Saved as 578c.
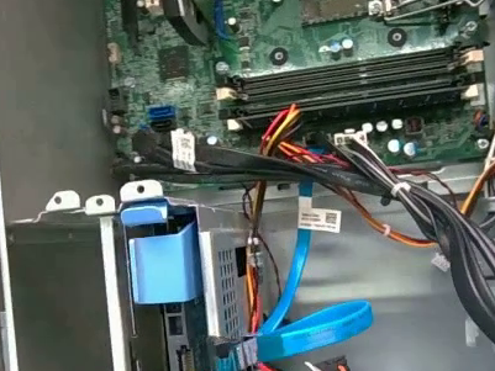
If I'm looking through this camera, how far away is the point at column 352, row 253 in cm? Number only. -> 32.5
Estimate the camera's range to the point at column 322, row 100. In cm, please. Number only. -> 31.2
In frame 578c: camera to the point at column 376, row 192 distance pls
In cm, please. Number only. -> 25.7
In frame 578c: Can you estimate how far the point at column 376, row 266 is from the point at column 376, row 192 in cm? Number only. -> 8.3
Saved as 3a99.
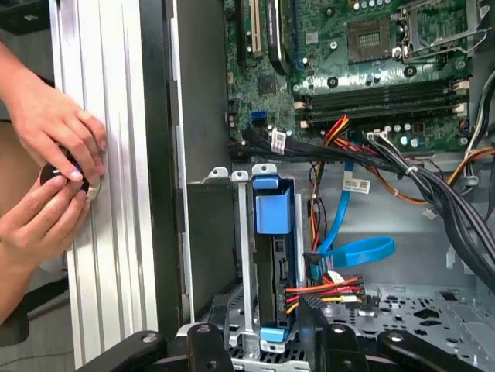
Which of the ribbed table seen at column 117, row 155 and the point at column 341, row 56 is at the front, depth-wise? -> point at column 341, row 56
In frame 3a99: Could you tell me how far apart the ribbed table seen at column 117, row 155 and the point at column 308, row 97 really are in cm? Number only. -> 28.1
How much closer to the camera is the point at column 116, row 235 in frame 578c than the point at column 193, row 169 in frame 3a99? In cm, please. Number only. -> 6.7
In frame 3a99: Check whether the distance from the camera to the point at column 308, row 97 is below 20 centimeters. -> No
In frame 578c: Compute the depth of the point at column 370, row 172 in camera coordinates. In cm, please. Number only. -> 25.2
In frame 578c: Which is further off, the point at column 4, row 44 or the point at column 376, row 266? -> point at column 376, row 266
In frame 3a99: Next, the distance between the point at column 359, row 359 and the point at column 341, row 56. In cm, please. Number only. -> 30.8
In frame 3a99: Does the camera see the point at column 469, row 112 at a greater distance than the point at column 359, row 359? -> Yes
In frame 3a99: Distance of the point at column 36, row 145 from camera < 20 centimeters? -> No
